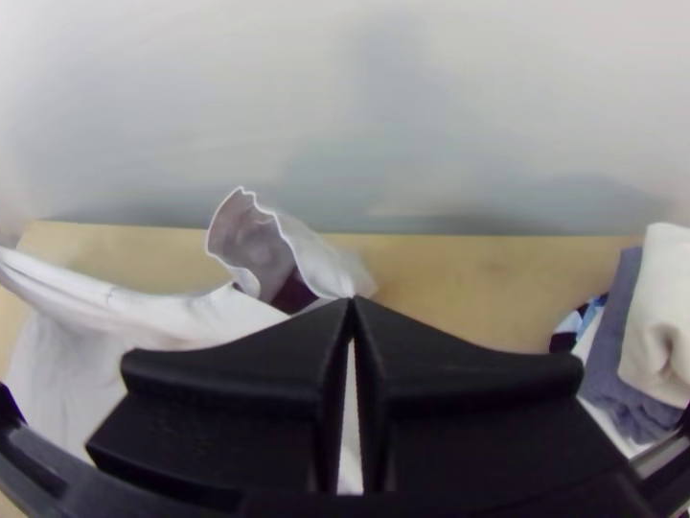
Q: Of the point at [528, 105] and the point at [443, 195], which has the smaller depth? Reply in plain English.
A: That's the point at [528, 105].
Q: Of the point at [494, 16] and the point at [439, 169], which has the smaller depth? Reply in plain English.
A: That's the point at [494, 16].
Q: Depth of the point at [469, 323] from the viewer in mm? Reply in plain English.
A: The camera is 291 mm from the point at [469, 323].
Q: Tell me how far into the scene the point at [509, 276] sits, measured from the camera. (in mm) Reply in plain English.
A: 310 mm from the camera.
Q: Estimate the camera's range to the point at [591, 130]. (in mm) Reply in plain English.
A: Roughly 264 mm.
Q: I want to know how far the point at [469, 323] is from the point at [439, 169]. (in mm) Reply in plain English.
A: Looks like 165 mm.
